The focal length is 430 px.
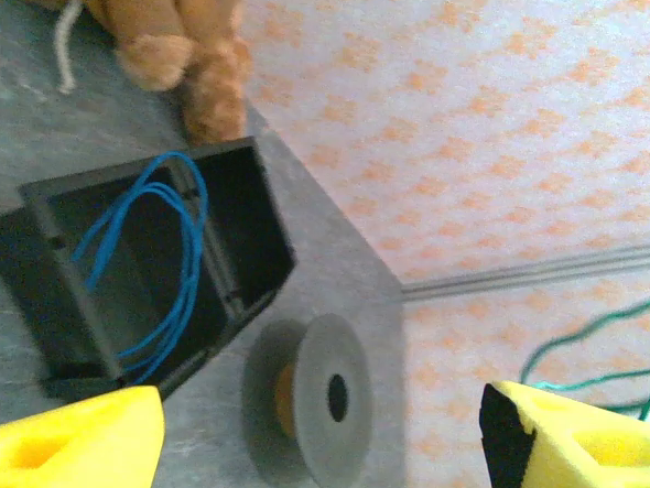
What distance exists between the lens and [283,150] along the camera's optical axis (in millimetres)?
649

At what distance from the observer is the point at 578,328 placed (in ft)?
2.82

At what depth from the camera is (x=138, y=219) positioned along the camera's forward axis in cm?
36.1

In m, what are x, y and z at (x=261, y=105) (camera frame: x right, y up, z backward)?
(-0.088, 0.194, -0.603)

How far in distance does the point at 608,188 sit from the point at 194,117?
0.66 m

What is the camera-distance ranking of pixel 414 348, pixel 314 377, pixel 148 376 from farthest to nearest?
pixel 414 348
pixel 314 377
pixel 148 376

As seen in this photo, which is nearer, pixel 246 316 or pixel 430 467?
pixel 246 316

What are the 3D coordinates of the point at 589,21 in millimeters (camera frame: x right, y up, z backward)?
(292, 245, -477)

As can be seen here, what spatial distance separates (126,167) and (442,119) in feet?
1.50

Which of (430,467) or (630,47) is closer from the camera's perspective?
(630,47)

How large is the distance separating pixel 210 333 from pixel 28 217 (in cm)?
16.9

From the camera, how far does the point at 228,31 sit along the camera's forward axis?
0.39 meters

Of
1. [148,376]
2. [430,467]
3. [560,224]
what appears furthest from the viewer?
[430,467]

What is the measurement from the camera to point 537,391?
3.26 inches

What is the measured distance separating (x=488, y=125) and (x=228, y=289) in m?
0.45

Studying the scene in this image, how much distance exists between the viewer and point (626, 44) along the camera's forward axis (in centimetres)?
49.7

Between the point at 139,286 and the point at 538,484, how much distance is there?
35.9 centimetres

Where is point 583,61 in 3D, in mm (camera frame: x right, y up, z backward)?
(310, 219, -519)

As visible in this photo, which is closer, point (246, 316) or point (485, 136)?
point (246, 316)

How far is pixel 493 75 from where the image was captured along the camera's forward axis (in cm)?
54.3

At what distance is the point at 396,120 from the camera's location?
61.6 centimetres

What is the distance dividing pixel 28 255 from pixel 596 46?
1.968 ft

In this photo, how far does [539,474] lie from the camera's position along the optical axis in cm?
6.8
